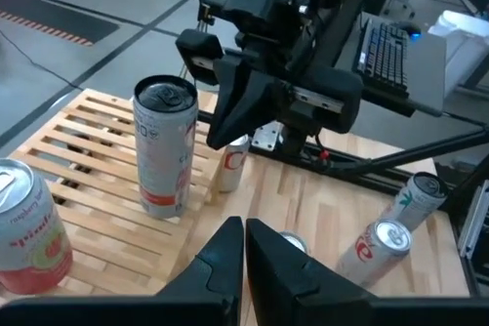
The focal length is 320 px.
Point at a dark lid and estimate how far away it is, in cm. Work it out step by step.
Position in the image: (166, 94)
Endpoints: (135, 94), (196, 94)
Size in the image = 196 - 135 = 61 px
Physical size ≈ 5.2 cm
Depth = focal length · physical size / size in the image = 320 · 5.2 / 61 = 27.3 cm
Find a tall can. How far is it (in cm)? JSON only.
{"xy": [1, 208], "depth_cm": 21.0}
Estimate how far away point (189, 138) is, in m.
0.287
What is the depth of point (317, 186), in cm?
66.8
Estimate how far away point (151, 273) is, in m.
0.320
